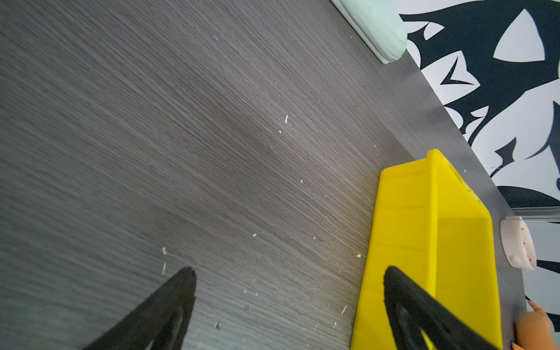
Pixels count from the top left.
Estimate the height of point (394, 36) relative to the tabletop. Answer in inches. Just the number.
1.6
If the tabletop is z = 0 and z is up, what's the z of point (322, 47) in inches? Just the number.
0.0
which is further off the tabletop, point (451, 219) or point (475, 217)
point (475, 217)
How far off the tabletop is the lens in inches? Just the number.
6.5
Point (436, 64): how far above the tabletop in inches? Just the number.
0.8
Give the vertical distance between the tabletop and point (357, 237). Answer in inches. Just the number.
0.0
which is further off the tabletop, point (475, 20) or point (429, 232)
point (475, 20)
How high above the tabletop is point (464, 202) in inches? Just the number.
2.6
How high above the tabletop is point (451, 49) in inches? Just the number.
2.2
